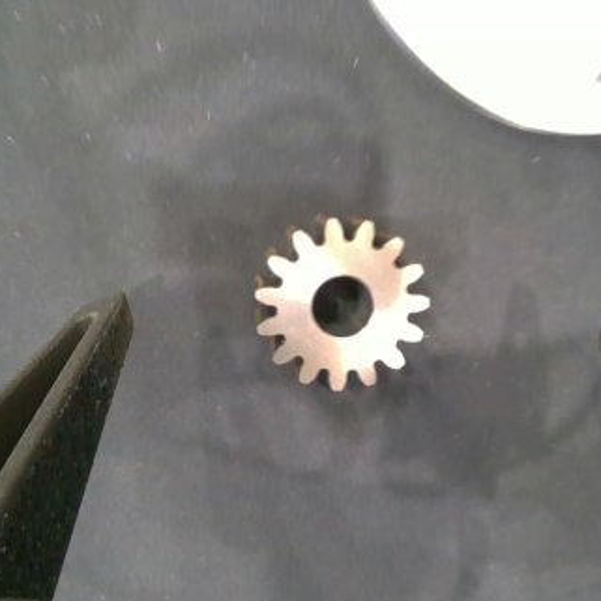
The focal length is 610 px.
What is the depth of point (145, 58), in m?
0.149
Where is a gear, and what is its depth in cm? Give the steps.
Position in the image: (343, 306)
Endpoints: (328, 220), (353, 371)
Size in the image = sqrt((353 - 328)**2 + (371 - 220)**2) = 153 px
Physical size ~ 3.7 cm
Depth = focal length * physical size / size in the image = 610 * 3.7 / 153 = 14.8 cm
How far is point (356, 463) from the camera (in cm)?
18.3
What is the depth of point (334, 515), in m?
0.186
